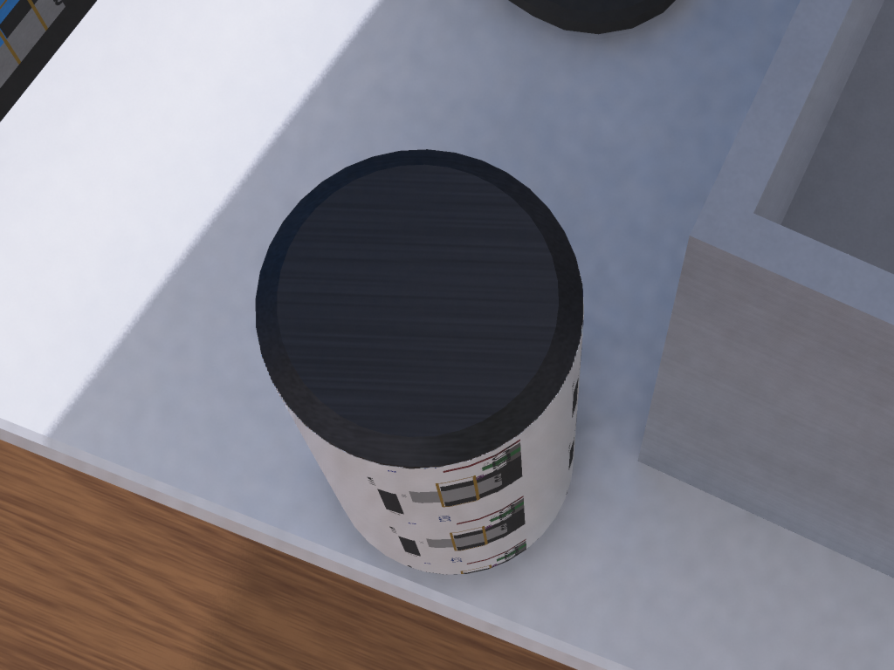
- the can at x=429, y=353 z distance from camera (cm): 33.0
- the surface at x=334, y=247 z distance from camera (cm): 33.5
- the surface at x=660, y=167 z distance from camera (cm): 47.7
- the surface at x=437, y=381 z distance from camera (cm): 32.9
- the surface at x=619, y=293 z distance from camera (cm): 47.0
